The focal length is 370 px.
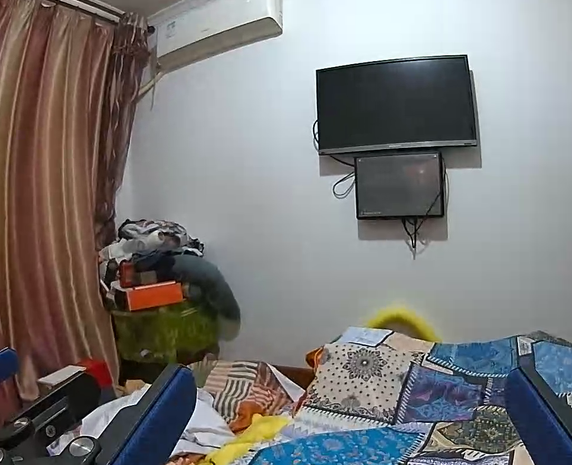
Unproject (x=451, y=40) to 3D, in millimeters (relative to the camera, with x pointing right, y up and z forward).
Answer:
(749, 952, 1463)

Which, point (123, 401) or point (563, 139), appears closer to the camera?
point (123, 401)

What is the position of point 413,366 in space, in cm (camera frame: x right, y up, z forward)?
(30.8, -33.0, 82.2)

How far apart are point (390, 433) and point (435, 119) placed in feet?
4.321

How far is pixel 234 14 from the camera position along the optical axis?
1.800 meters

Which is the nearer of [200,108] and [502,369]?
[502,369]

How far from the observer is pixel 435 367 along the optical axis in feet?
2.729

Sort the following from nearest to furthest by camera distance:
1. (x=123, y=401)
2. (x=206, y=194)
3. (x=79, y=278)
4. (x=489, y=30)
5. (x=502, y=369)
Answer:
(x=502, y=369)
(x=123, y=401)
(x=489, y=30)
(x=79, y=278)
(x=206, y=194)

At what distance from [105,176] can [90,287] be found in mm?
705

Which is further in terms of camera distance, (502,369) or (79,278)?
(79,278)

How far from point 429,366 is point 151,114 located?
7.311 ft

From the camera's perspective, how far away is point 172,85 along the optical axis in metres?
2.186

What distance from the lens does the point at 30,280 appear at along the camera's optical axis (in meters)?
1.519

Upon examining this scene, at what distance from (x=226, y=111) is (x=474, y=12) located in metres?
1.431

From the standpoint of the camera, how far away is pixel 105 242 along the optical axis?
2.112 meters

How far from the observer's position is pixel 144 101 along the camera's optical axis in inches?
90.50

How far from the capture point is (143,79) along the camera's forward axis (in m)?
2.288

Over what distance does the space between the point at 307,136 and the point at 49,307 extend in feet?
5.211

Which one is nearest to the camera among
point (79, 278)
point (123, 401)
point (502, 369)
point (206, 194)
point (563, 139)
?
point (502, 369)

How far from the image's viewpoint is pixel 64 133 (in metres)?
1.757

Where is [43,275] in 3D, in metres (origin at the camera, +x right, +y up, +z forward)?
(-1.269, -0.181, 1.589)

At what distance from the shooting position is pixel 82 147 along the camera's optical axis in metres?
1.892

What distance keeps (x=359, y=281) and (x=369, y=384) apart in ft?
3.136
